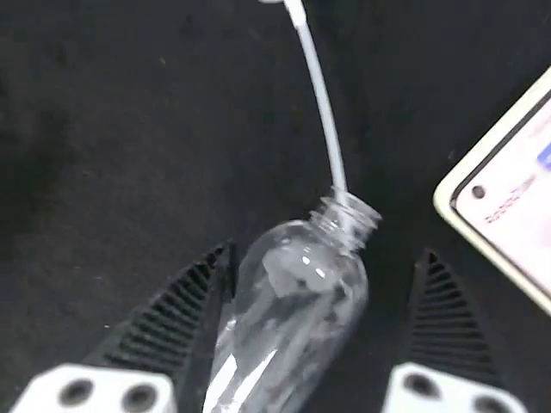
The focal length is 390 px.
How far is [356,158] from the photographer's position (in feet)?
0.477

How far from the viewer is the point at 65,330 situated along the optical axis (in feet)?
0.512

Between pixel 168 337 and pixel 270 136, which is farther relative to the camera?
pixel 270 136

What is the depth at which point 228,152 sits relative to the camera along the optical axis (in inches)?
5.85

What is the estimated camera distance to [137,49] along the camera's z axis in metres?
0.149

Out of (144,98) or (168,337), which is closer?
(168,337)

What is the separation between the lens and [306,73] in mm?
145

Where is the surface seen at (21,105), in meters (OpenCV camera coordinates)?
(-0.098, -0.038, 0.154)

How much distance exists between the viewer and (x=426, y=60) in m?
0.141

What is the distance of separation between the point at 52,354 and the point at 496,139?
7.41 inches

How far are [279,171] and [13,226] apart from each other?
0.108 meters

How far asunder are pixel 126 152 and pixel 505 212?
0.143m

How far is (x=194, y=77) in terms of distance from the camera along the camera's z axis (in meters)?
0.148

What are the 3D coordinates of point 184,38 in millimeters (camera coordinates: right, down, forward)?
(-32, -62, 148)

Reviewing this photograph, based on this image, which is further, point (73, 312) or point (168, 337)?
point (73, 312)

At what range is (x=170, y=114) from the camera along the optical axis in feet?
0.490

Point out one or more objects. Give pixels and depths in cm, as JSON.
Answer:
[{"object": "thin white dip tube", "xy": [323, 103], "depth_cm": 14.5}]
